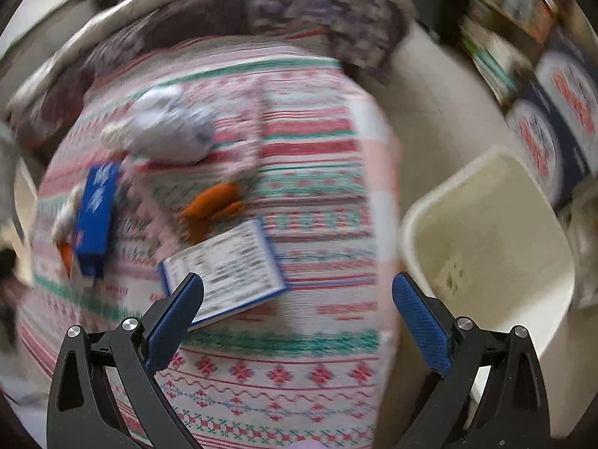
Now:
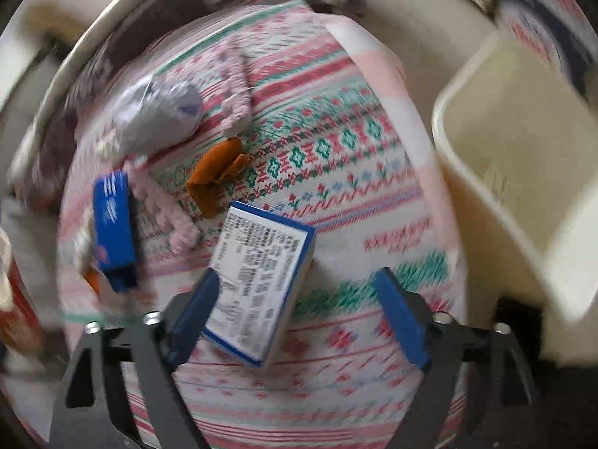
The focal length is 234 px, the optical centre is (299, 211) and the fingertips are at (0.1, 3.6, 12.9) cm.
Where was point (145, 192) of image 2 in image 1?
[139, 196]
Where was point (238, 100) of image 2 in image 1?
[248, 149]
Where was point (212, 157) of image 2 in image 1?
[213, 193]
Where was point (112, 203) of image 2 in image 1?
[99, 193]
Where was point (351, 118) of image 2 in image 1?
[338, 200]
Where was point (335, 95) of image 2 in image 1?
[332, 175]
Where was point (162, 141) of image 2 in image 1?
[169, 156]
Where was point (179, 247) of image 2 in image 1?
[161, 260]
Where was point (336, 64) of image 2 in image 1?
[343, 143]
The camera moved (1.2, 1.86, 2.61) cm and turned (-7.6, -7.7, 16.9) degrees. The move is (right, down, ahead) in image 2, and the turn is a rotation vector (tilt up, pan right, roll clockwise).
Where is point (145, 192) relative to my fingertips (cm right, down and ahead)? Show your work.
Same point in image 1: (139, 196)
Lens distortion: noticeable, but triangulation still works here
Without the rotation = (139, 196) rotated by (7.6, 7.7, -16.9) degrees = (179, 207)
Parallax in x = 179 - 145 = 34 px
Pixels from centre = 179 - 299 = -120 px
Depth = (focal length * move right - pixels from centre * move ahead) / parallax = (234 * 1.2 - (-120) * 2.61) / 34 = (280.8 - (-313.2)) / 34 = 594 / 34 = 17.5 cm
Right of the camera: about -13.8 cm
Down from the camera: about -1.7 cm
From the fingertips = (right, down, depth) - fingertips = (-13.8, -1.7, 17.5) - (0.1, 3.6, 12.9) = (-13.9, -5.3, 4.6) cm
Is that point where the fingertips would close? no
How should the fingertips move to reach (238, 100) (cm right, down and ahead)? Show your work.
Same point in image 1: (248, 149)
Lens distortion: too large to triangulate
Depth by eye: about 16.2 cm
Right of the camera: about -4.7 cm
Down from the camera: about -8.6 cm
From the fingertips = (right, down, depth) - fingertips = (-4.7, -8.6, 16.2) - (0.1, 3.6, 12.9) = (-4.8, -12.2, 3.3) cm
Is that point where the fingertips would close? no
